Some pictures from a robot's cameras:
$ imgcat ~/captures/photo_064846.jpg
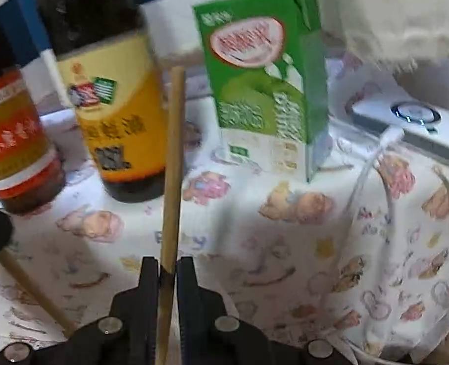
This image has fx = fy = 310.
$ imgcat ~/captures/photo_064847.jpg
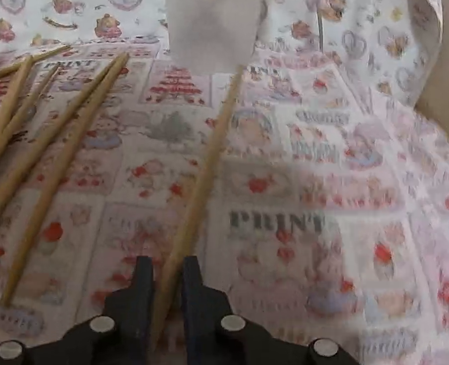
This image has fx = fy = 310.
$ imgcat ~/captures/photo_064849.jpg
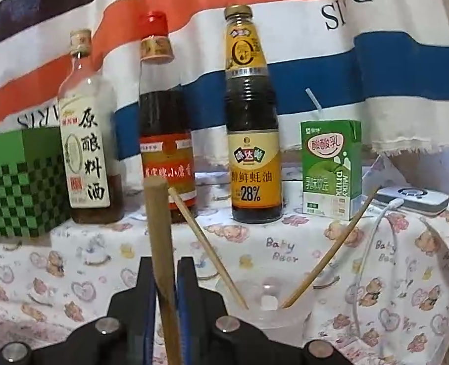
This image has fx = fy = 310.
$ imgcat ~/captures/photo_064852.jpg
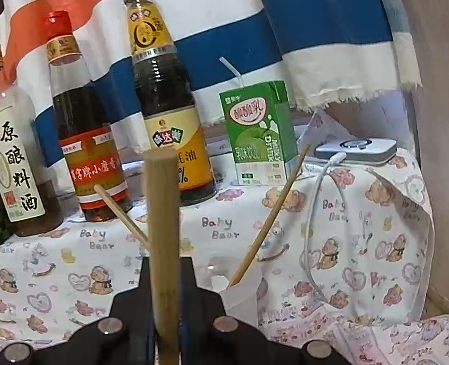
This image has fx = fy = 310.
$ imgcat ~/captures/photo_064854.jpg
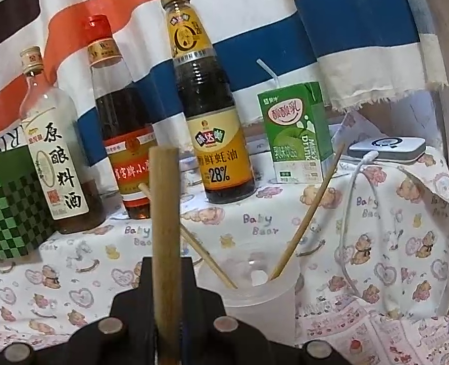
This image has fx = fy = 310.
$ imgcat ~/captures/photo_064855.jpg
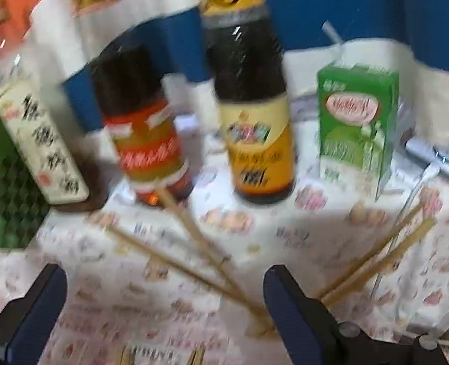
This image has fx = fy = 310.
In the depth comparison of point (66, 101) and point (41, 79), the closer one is point (41, 79).
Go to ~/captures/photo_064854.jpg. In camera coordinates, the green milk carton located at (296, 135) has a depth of 323 millimetres.
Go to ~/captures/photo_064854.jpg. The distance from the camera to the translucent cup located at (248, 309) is 237 millimetres.
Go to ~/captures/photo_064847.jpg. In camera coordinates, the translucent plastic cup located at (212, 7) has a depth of 200 millimetres.
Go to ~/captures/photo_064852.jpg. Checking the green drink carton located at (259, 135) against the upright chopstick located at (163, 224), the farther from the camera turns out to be the green drink carton.
